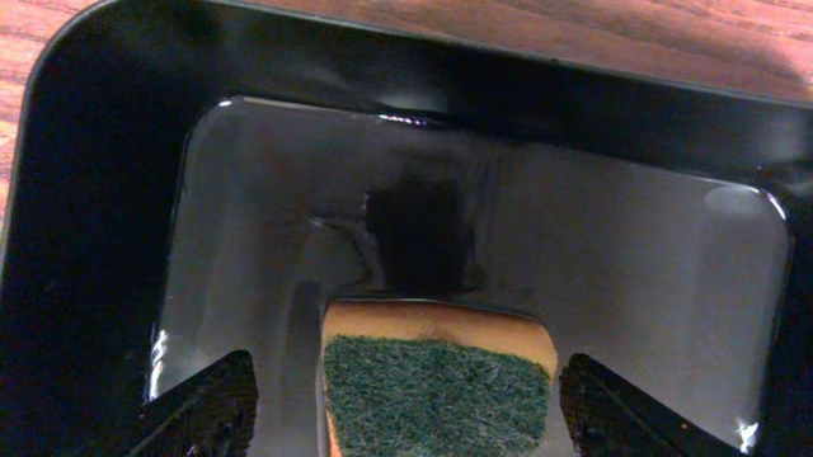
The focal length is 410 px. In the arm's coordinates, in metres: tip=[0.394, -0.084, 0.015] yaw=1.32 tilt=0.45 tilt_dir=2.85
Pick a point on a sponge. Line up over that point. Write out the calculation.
Sponge: pixel (438, 368)
Where the gripper would land: (408, 374)
Offset right in the picture ≈ 0.008 m
Offset up in the picture ≈ 0.002 m
Picture right, in the arm's axes = (cos(yaw), sin(yaw)) = (cos(1.32), sin(1.32)) = (0.248, 0.969)
Picture up, in the arm's axes = (-sin(yaw), cos(yaw)) = (-0.969, 0.248)
Move = offset right × picture right + offset up × picture up = 0.008 × (0.248, 0.969) + 0.002 × (-0.969, 0.248) = (0.000, 0.008) m
Goal = tip + move = (0.394, -0.084) + (0.000, 0.008) = (0.394, -0.076) m
Length of the move = √(0.000² + 0.008²) = 0.008 m
Lined up already (within 0.02 m)? 0.008 < 0.02, so yes
